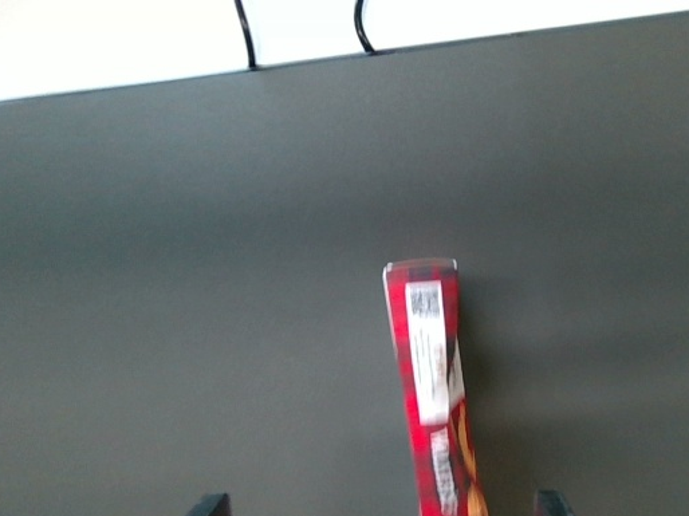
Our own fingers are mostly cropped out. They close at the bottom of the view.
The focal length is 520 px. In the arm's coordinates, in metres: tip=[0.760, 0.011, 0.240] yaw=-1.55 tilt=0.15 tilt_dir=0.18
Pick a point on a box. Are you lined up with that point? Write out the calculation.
Box: at (441, 444)
Where the gripper would land: (400, 420)
Error right in the picture ~ 0.022 m
Error up in the picture ~ -0.012 m
Picture right, in the arm's axes = (cos(yaw), sin(yaw)) = (cos(-1.55), sin(-1.55)) = (0.021, -1.000)
Picture up, in the arm's axes = (-sin(yaw), cos(yaw)) = (1.000, 0.021)
Move = error right * picture right + error up * picture up = 0.022 * (0.021, -1.000) + (-0.012) * (1.000, 0.021) = (-0.012, -0.022) m
Goal = tip + move = (0.760, 0.011) + (-0.012, -0.022) = (0.748, -0.011) m
Distance to move = sqrt((-0.012)**2 + (-0.022)**2) = 0.025 m
Lined up (within 0.02 m)? 0.025 >= 0.02, so no
